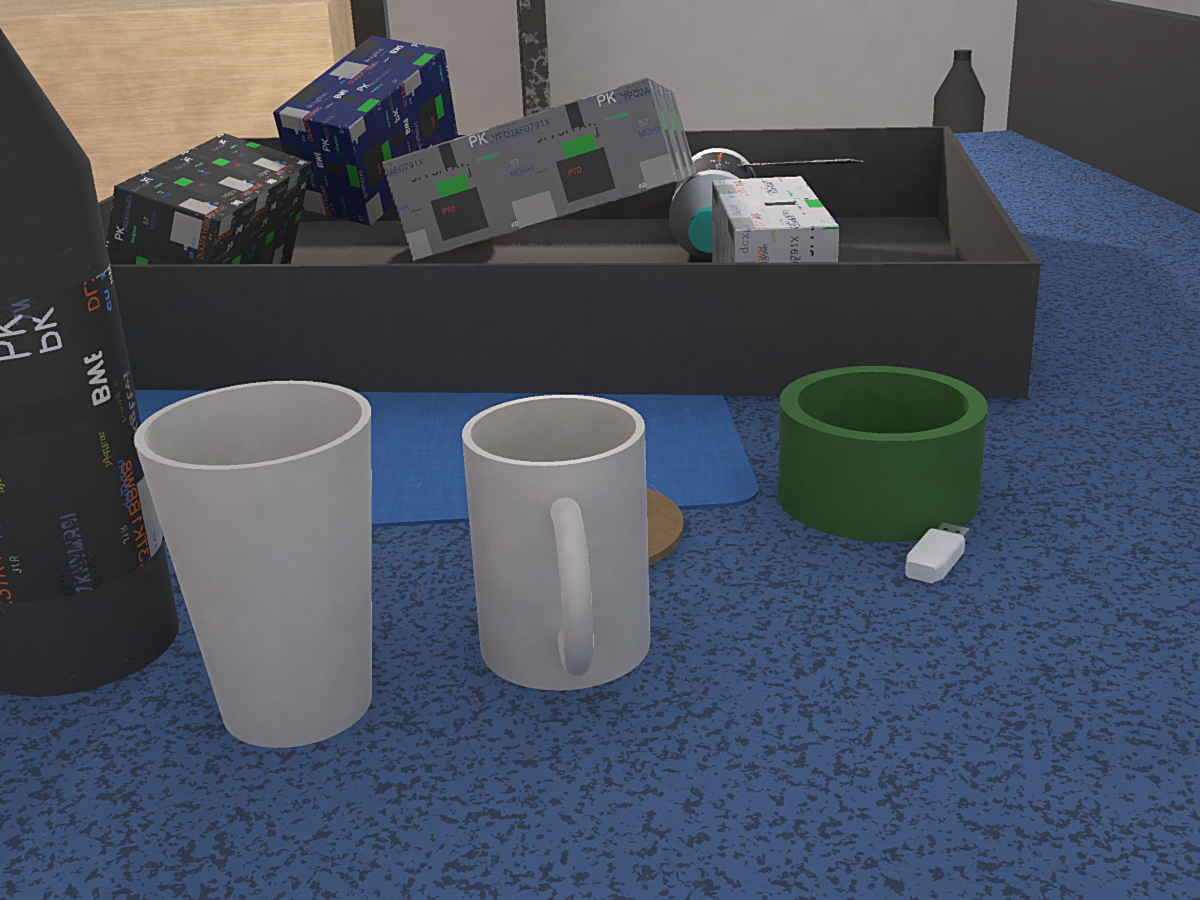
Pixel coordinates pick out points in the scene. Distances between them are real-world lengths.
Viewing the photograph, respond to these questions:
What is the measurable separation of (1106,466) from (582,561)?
0.329 meters

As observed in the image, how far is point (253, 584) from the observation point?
41.9 centimetres

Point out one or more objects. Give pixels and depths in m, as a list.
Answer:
- USB stick (936,553): 0.542 m

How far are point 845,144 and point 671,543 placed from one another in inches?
23.34

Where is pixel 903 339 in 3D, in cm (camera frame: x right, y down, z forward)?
(16.4, -6.0, 71.0)

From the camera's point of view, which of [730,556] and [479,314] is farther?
[479,314]

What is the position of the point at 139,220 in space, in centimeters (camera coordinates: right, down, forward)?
(-26.8, -13.4, 76.6)

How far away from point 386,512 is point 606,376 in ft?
0.580

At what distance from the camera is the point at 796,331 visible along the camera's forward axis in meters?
0.715

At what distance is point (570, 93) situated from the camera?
3.560 meters

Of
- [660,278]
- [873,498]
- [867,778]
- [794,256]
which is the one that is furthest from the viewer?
[794,256]

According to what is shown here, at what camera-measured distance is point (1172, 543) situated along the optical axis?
1.845ft

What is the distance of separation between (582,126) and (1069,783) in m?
0.472

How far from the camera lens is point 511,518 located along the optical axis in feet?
1.490

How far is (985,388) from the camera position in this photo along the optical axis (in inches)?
28.15

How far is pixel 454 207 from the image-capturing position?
773 mm

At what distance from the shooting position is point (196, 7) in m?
1.923

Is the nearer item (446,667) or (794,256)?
(446,667)
